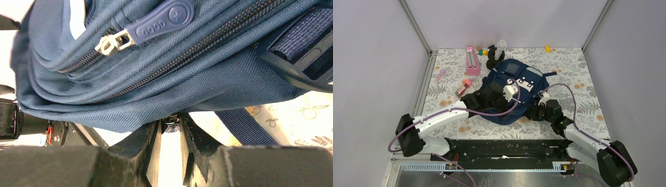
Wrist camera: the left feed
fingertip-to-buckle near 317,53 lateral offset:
2.6 inches to the right
